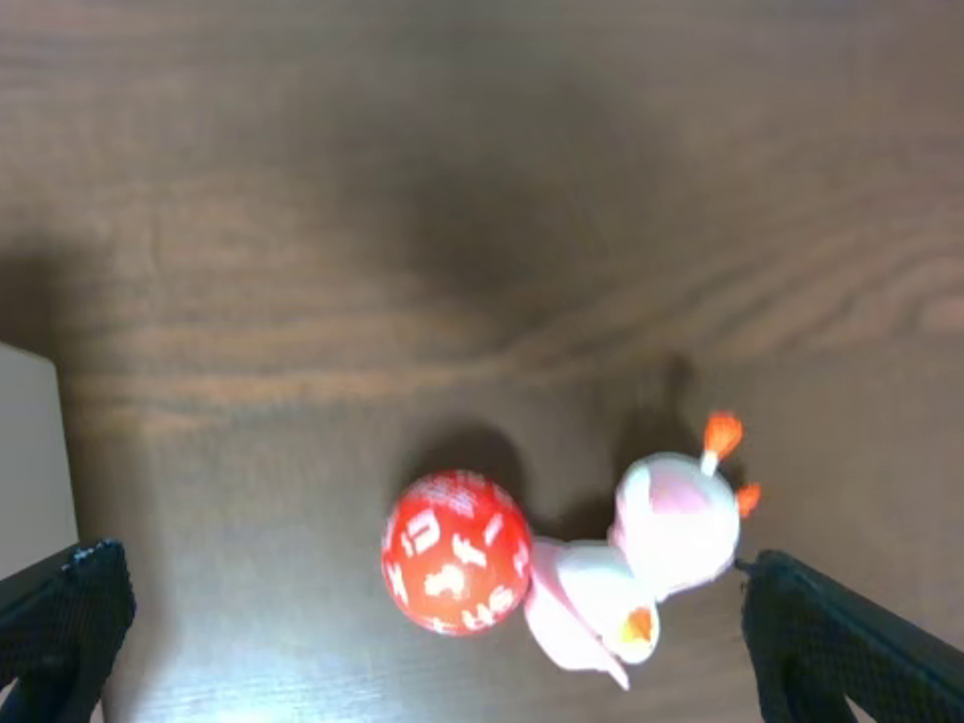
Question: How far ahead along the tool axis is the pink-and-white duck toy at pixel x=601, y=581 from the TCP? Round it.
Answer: About 13 centimetres, forward only.

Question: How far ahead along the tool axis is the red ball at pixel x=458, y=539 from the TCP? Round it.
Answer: About 13 centimetres, forward only.

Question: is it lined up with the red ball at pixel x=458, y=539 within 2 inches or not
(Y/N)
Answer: N

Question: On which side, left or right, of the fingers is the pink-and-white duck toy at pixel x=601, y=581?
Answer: Right for the pink-and-white duck toy at pixel x=601, y=581.

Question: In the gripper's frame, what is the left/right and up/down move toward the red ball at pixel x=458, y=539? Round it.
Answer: The in-plane displacement from the gripper axis to the red ball at pixel x=458, y=539 amounts to 1 centimetre right and 10 centimetres down.

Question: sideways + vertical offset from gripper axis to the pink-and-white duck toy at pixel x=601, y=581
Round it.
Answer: The gripper should go 7 centimetres right and 12 centimetres down.

